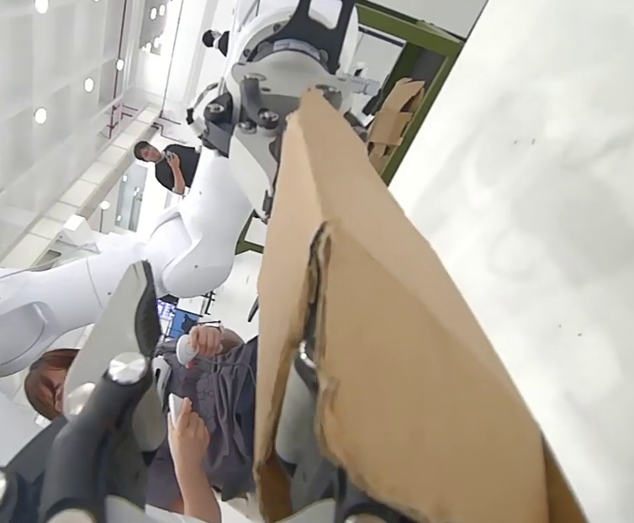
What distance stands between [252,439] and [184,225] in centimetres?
54.7

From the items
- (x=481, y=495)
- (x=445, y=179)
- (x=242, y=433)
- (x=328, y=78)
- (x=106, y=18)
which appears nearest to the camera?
(x=481, y=495)

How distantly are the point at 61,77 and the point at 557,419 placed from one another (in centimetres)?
661.6

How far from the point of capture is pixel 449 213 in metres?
0.443

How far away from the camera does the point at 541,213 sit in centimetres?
33.1

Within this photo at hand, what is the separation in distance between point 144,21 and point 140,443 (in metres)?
7.535

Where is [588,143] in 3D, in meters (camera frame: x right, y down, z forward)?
(0.190, -0.084, 0.307)

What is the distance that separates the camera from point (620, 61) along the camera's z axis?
0.963ft

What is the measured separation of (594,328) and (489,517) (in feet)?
0.800

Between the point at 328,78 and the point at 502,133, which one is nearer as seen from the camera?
the point at 328,78

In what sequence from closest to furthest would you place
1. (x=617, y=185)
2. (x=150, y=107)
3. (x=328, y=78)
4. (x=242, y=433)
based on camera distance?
(x=328, y=78) < (x=617, y=185) < (x=242, y=433) < (x=150, y=107)

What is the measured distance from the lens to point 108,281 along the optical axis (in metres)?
0.479

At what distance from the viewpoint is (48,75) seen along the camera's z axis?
187.85 inches

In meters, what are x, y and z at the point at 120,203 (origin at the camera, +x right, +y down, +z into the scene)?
(-3.046, -0.933, 5.751)

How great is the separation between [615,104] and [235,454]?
2.764 feet

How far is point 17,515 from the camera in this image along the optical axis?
0.179ft

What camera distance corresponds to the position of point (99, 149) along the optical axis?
5962mm

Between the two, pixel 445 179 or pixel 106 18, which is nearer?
pixel 445 179

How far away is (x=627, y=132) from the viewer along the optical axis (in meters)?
0.279

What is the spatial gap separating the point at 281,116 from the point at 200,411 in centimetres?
84.0

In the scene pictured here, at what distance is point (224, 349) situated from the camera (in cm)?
95.9

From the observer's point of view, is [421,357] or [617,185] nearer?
[421,357]

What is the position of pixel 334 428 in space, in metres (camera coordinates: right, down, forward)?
(0.003, 0.026, 0.065)
